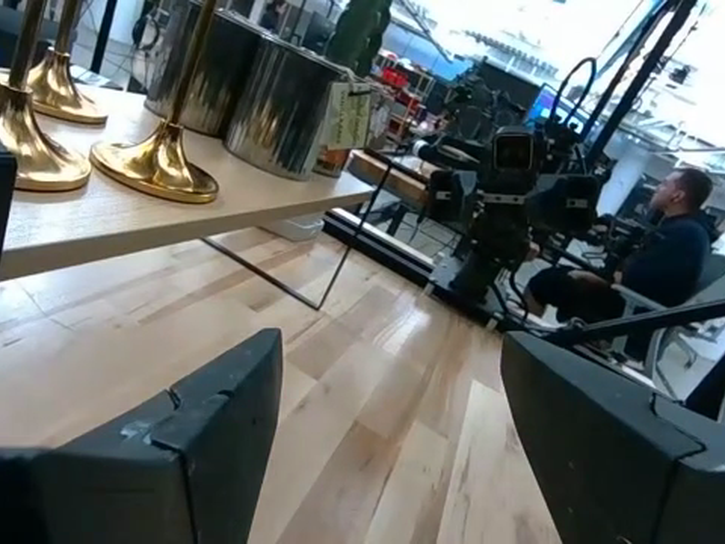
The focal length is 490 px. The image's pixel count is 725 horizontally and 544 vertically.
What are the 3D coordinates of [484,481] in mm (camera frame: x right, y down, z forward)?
(93, 161, 376)

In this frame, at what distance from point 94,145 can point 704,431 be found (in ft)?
0.889

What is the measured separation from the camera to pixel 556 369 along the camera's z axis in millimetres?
85

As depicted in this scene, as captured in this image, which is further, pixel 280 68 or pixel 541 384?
pixel 280 68

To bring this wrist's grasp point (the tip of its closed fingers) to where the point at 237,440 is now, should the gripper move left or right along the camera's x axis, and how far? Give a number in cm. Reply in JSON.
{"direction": "left", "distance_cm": 2.7}

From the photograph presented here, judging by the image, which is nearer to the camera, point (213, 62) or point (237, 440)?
point (237, 440)

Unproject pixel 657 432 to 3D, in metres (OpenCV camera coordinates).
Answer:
(0.038, 0.021, 0.064)

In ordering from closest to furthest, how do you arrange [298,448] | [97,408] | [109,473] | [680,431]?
[109,473], [680,431], [97,408], [298,448]

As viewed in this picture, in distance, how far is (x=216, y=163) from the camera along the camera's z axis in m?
0.334

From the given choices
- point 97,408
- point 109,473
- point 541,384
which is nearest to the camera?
point 109,473

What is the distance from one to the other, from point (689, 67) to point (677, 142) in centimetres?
36.2

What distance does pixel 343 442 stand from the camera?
350mm

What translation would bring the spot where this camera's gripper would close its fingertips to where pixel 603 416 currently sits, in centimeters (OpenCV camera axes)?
(2.8, 0.1, -3.8)

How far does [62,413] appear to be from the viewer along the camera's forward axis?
27.4cm

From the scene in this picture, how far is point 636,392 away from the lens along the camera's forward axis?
0.249ft

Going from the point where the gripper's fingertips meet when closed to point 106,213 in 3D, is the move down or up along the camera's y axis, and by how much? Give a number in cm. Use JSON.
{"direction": "up", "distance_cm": 4.4}

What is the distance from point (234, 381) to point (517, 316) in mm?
707

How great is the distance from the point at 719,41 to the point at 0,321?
3.050 metres

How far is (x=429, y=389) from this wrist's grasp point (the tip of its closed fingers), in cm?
36.9

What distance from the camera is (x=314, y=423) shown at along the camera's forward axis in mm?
354

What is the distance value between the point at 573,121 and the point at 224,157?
0.488 meters

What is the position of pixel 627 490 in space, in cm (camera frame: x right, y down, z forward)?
(3.6, 3.0, 6.7)

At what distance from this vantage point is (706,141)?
8.179 ft

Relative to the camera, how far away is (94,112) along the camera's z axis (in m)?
0.288

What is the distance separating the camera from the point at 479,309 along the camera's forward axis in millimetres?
710

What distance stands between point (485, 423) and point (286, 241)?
13.43 inches

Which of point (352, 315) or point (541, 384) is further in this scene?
point (352, 315)
